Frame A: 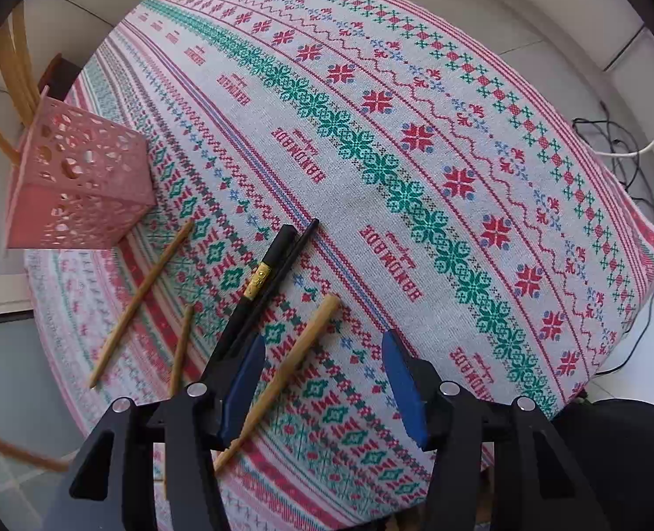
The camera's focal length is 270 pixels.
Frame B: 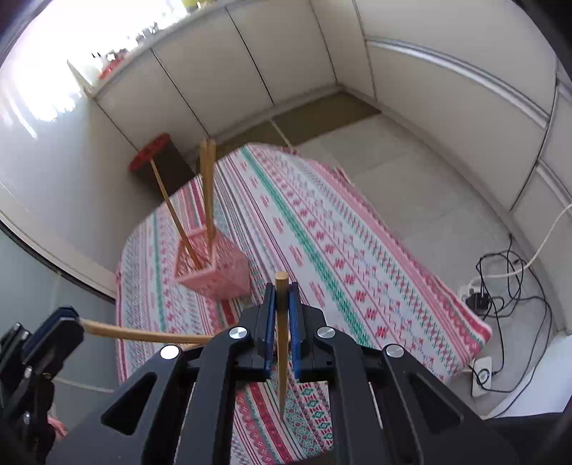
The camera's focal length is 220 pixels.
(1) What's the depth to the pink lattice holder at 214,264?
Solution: 25.3 centimeters
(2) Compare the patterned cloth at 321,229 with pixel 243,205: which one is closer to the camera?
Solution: the patterned cloth at 321,229
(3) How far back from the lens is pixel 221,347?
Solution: 6.5 centimeters
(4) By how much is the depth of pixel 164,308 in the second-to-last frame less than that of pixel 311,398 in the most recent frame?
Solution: 6.8 centimeters
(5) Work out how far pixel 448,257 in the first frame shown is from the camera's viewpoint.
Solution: 11.2 centimeters
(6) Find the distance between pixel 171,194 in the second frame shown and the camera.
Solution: 101.7 centimeters
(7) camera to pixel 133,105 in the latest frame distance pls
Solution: 79.0 centimeters
